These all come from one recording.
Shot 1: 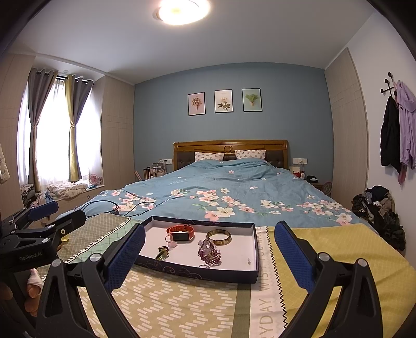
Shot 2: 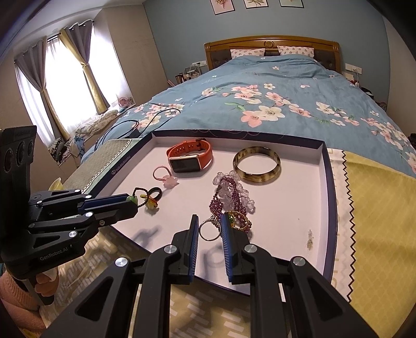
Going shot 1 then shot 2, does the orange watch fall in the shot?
no
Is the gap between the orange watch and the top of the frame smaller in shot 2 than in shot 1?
yes
